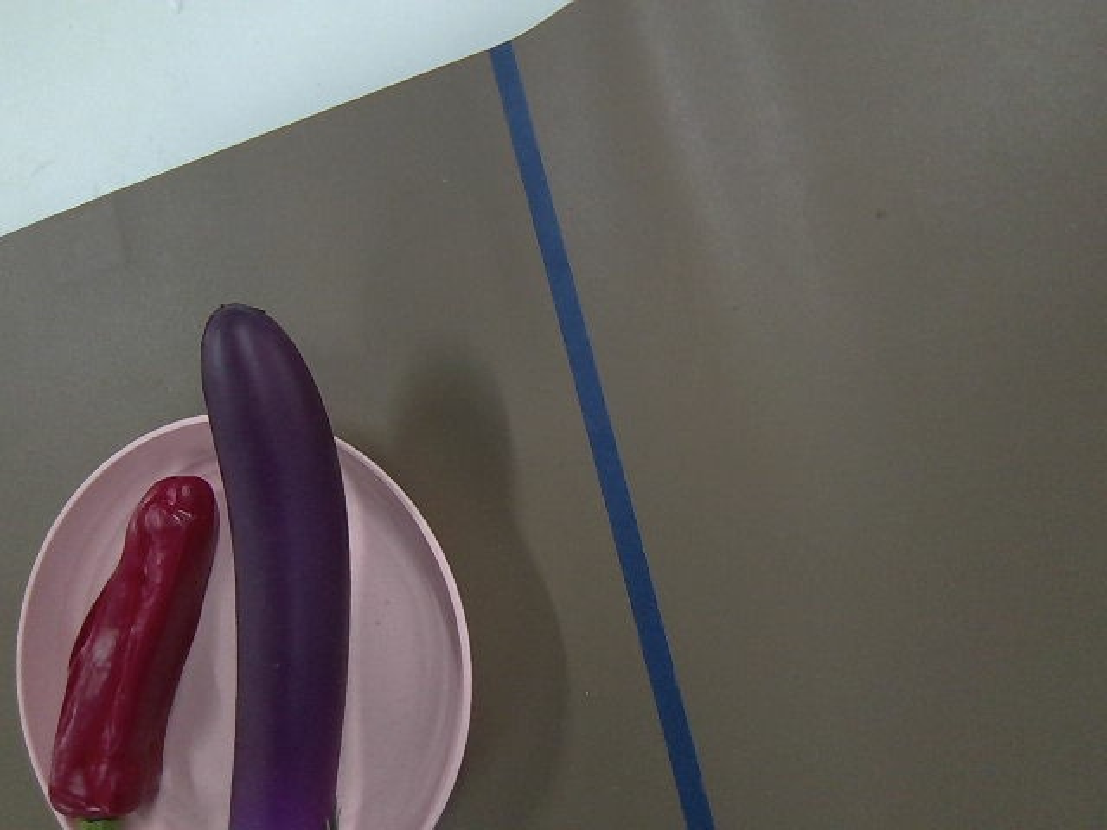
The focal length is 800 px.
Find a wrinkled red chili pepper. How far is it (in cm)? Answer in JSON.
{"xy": [135, 635], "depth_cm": 31.8}
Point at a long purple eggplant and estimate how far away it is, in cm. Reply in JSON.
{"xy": [267, 414], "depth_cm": 25.5}
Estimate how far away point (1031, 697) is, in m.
0.274
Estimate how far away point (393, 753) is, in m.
0.320
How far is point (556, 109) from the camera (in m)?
0.327
